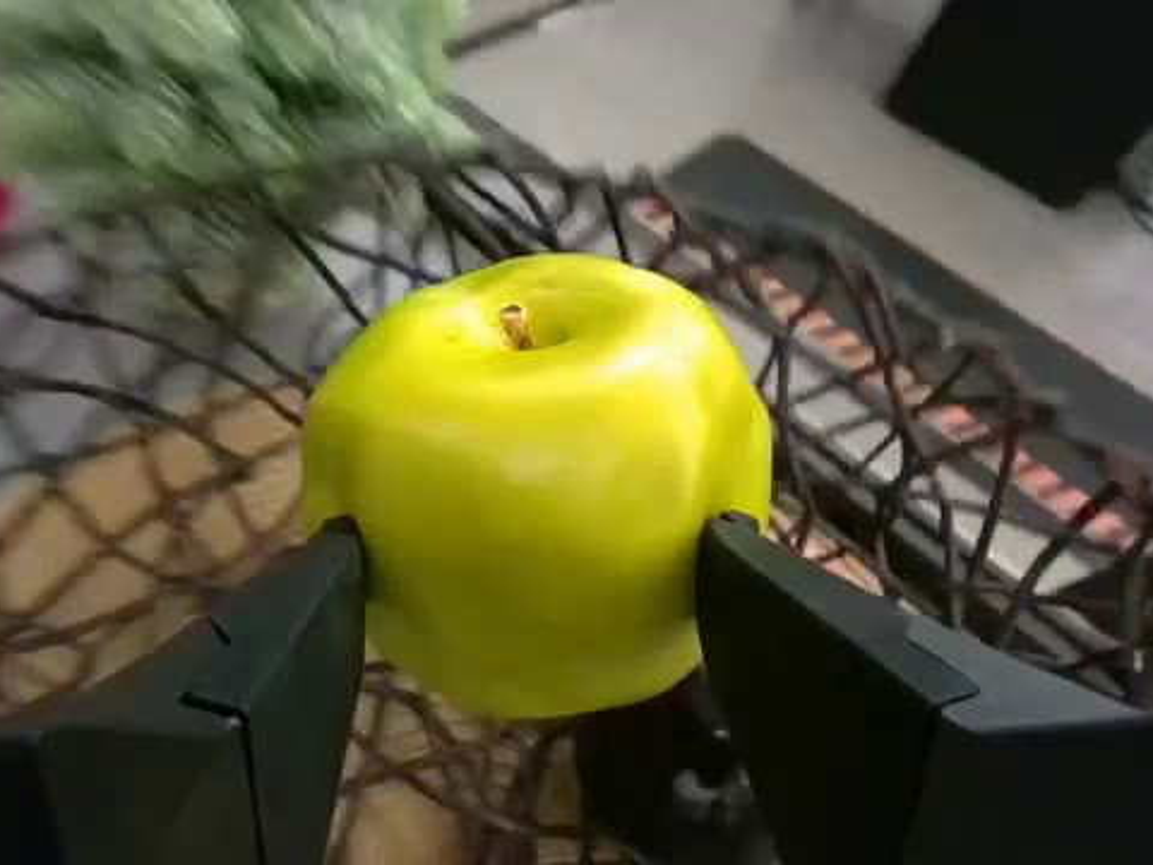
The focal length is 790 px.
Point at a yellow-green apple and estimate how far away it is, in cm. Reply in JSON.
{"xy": [534, 481], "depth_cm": 9.0}
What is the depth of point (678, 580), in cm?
9.7
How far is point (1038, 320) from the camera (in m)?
1.764
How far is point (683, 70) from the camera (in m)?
2.098
